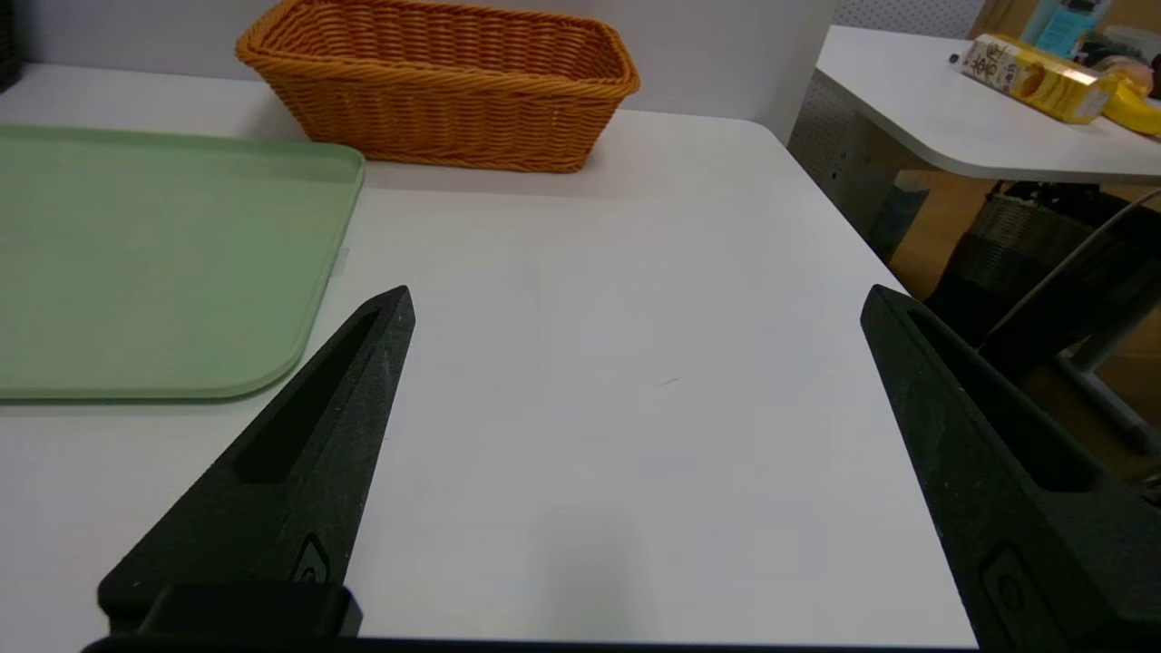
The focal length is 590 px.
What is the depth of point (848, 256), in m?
0.462
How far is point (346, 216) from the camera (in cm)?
40.3
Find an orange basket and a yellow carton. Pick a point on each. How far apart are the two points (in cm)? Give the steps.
Orange basket: at (435, 91), depth ≈ 42.4 cm
Yellow carton: at (1029, 76), depth ≈ 87.7 cm
Gap in the image plane ≈ 80.4 cm
Depth gap = 87.7 - 42.4 = 45.3 cm
Total distance = √(gap in the image plane² + depth gap²) = √(80.4² + 45.3²) = 92.3 cm
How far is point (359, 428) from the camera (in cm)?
9.0
